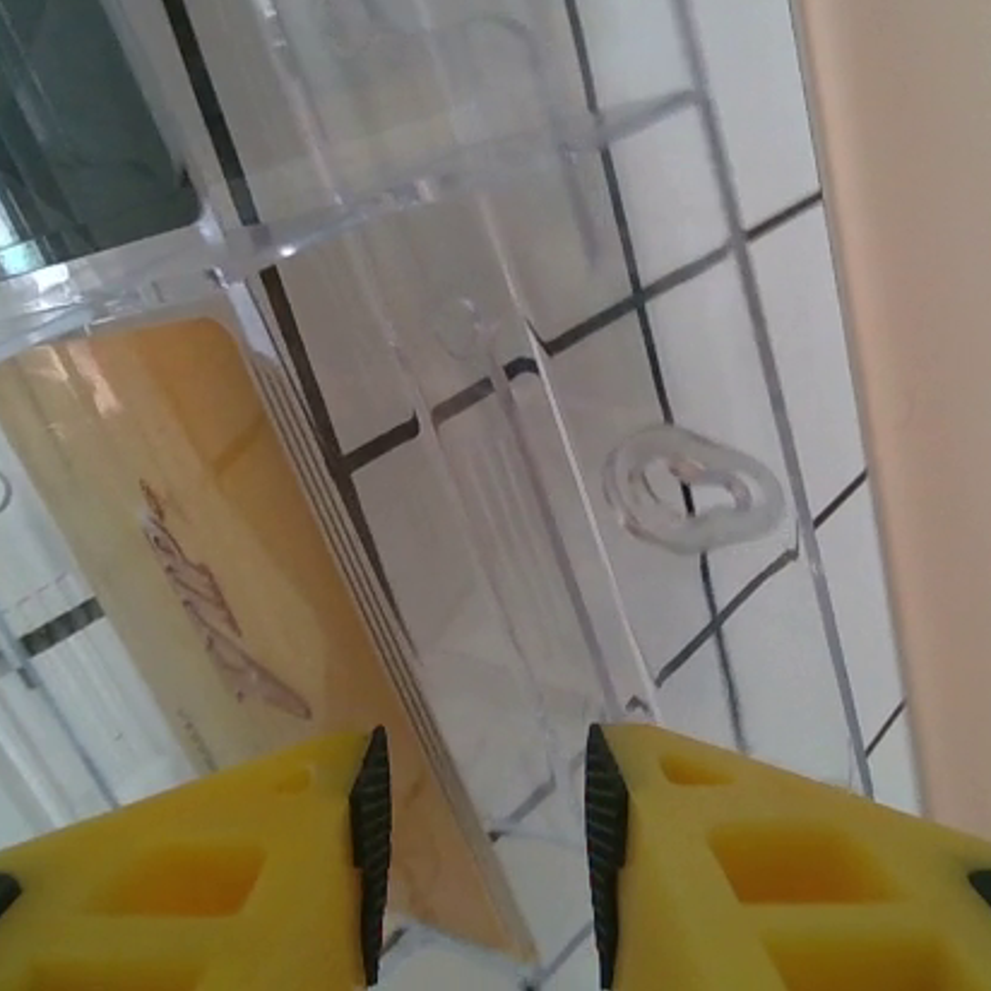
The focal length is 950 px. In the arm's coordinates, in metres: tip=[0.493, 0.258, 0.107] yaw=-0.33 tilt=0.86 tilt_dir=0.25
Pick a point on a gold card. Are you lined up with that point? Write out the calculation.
Gold card: at (181, 539)
Spot straight below the gripper: (390, 740)
Offset right in the image ≈ -0.014 m
Offset up in the image ≈ 0.022 m
Image right, in the arm's axes = (cos(yaw), sin(yaw)) = (cos(-0.33), sin(-0.33)) = (0.946, -0.324)
Image up, in the arm's axes = (-sin(yaw), cos(yaw)) = (0.324, 0.946)
Move = offset right * image right + offset up * image up = -0.014 * (0.946, -0.324) + 0.022 * (0.324, 0.946) = (-0.006, 0.025) m
Target = tip + move = (0.493, 0.258) + (-0.006, 0.025) = (0.487, 0.283) m
Distance to move = sqrt((-0.006)^2 + 0.025^2) = 0.026 m
Lined up (within 0.02 m)? 0.026 >= 0.02, so no
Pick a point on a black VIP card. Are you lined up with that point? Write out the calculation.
Black VIP card: at (13, 58)
Spot straight below the gripper: (390, 740)
Offset right in the image ≈ -0.033 m
Offset up in the image ≈ 0.070 m
Image right, in the arm's axes = (cos(yaw), sin(yaw)) = (cos(-0.33), sin(-0.33)) = (0.946, -0.324)
Image up, in the arm's axes = (-sin(yaw), cos(yaw)) = (0.324, 0.946)
Move = offset right * image right + offset up * image up = -0.033 * (0.946, -0.324) + 0.070 * (0.324, 0.946) = (-0.009, 0.077) m
Target = tip + move = (0.493, 0.258) + (-0.009, 0.077) = (0.484, 0.335) m
Distance to move = sqrt((-0.009)^2 + 0.077^2) = 0.078 m
Lined up (within 0.02 m)? 0.078 >= 0.02, so no
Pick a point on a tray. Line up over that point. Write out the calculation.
Tray: at (494, 203)
Spot straight below the gripper: (390, 740)
Offset right in the image ≈ 0.085 m
Offset up in the image ≈ 0.080 m
Image right, in the arm's axes = (cos(yaw), sin(yaw)) = (cos(-0.33), sin(-0.33)) = (0.946, -0.324)
Image up, in the arm's axes = (-sin(yaw), cos(yaw)) = (0.324, 0.946)
Move = offset right * image right + offset up * image up = 0.085 * (0.946, -0.324) + 0.080 * (0.324, 0.946) = (0.106, 0.048) m
Target = tip + move = (0.493, 0.258) + (0.106, 0.048) = (0.599, 0.306) m
Distance to move = sqrt(0.106^2 + 0.048^2) = 0.116 m
Lined up to begin with (within 0.02 m)? 0.116 >= 0.02, so no
